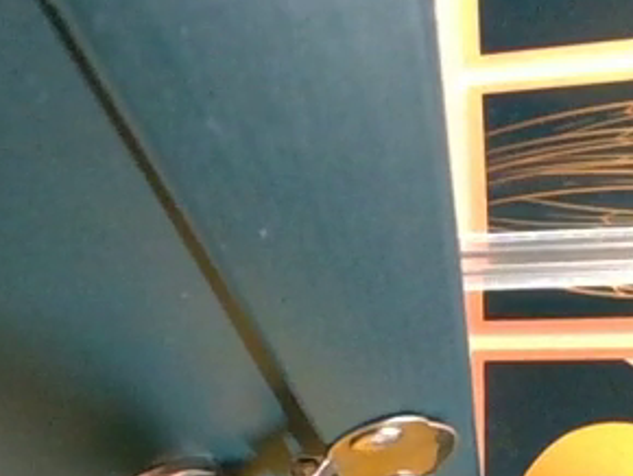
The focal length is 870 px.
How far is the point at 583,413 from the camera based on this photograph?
81.9cm

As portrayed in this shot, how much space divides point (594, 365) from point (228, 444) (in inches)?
32.14

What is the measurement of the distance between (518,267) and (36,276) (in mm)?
865

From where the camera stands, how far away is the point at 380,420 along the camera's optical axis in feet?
0.273

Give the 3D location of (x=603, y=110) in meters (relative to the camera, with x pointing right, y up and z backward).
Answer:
(0.223, 0.097, -0.731)

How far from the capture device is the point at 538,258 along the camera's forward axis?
2.917ft

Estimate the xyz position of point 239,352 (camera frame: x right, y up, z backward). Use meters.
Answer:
(-0.006, -0.009, -0.067)

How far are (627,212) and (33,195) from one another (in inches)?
33.70

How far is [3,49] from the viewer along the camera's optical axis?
0.131ft

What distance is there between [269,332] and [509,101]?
2.258 feet

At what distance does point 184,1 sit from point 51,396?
3.7 cm

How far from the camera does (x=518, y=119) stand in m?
0.744

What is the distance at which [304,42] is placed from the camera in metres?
0.044

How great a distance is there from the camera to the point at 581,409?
0.822 metres

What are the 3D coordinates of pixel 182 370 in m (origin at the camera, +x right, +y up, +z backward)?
(-0.011, -0.010, -0.067)

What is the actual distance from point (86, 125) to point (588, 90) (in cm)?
71.2

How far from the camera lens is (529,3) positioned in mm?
642

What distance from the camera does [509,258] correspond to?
2.931 ft
